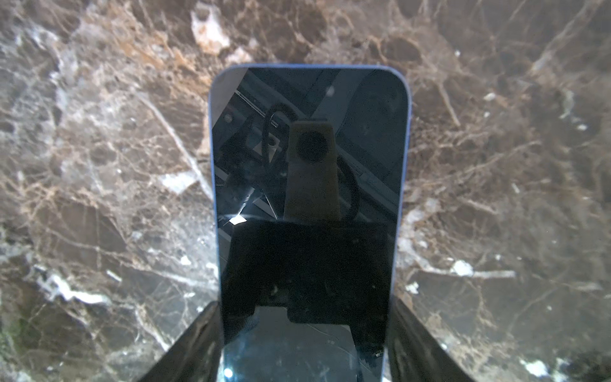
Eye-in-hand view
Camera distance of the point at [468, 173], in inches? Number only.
3.5

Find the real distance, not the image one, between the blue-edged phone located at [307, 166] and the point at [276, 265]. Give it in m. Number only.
0.041

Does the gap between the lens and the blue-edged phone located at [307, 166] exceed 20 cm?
No

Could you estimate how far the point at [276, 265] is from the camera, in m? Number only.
0.091

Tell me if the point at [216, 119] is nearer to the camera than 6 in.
Yes

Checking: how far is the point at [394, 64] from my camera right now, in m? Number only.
0.082

